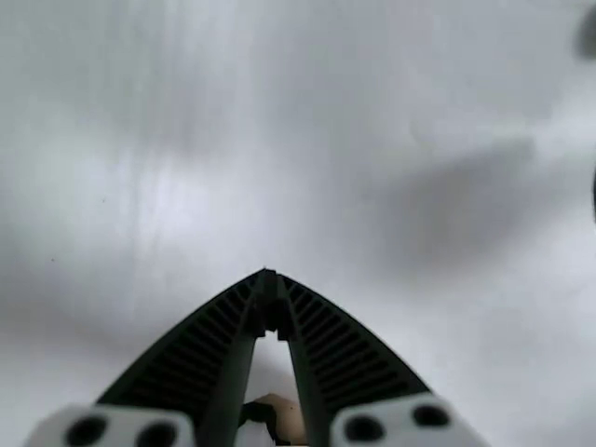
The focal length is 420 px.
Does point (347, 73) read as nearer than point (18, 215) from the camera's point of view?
Yes

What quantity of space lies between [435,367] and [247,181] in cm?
12.3

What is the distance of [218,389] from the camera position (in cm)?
8.6

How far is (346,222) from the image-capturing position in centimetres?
16.7

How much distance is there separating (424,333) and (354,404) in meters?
0.117

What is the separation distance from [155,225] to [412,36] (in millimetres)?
116

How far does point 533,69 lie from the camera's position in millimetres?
144

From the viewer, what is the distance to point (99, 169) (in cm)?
15.8

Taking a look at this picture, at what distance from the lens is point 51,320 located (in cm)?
18.5

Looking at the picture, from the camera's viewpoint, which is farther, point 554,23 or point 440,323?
point 440,323

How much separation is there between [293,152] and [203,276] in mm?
65

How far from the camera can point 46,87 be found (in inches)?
5.72

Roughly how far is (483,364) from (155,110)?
0.586 ft

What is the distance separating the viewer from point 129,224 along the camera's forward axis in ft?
0.547

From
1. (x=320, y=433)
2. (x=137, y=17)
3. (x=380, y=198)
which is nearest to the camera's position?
(x=320, y=433)

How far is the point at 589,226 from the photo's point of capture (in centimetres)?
16.8

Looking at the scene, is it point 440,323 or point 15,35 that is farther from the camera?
point 440,323

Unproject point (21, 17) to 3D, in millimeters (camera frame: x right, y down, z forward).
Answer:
(-90, -67, 136)

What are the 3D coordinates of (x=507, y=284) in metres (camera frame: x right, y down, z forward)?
(0.089, 0.026, 0.179)

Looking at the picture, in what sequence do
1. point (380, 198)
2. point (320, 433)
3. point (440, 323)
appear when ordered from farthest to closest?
1. point (440, 323)
2. point (380, 198)
3. point (320, 433)

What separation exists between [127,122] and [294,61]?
0.063 meters

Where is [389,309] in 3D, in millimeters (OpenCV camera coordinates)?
(40, 37, 183)

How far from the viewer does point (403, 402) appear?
0.080 meters
